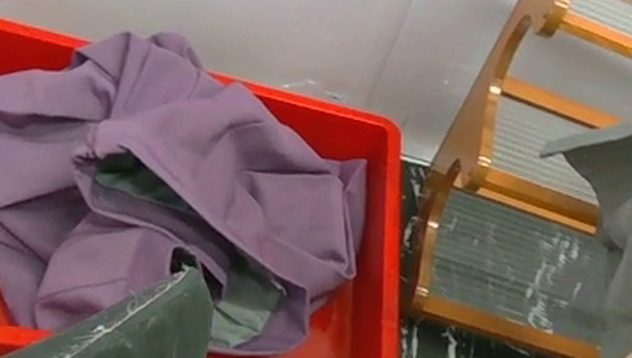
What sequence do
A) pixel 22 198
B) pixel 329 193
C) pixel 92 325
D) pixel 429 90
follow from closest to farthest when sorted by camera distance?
pixel 92 325, pixel 22 198, pixel 329 193, pixel 429 90

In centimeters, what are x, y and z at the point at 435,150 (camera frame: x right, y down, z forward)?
(13.4, -3.1, 83.8)

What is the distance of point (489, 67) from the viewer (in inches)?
26.02

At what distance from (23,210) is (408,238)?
33.6cm

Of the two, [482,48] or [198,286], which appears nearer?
[198,286]

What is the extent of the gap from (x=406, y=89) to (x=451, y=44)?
0.073 meters

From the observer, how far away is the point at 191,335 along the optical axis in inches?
5.65

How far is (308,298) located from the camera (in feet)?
1.925

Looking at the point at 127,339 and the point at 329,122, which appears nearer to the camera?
the point at 127,339

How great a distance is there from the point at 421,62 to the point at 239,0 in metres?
0.185

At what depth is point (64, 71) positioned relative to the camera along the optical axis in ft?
2.096

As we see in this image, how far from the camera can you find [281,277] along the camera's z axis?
58.3 cm

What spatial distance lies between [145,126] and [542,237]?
1.444 feet

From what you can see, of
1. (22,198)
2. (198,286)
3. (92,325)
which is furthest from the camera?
(22,198)

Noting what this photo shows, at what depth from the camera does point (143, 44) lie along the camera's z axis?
2.143 feet

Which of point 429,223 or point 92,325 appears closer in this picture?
point 92,325

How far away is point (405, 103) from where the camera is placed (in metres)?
0.809

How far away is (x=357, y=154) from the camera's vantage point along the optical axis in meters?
0.740

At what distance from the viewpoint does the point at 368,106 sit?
816 mm

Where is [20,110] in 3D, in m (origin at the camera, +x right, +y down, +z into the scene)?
(-0.223, -0.052, 0.629)

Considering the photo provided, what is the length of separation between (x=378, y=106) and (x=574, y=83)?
0.691 feet

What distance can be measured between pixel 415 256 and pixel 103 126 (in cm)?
30.4

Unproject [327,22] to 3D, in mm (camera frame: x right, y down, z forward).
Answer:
(14, -151, 746)
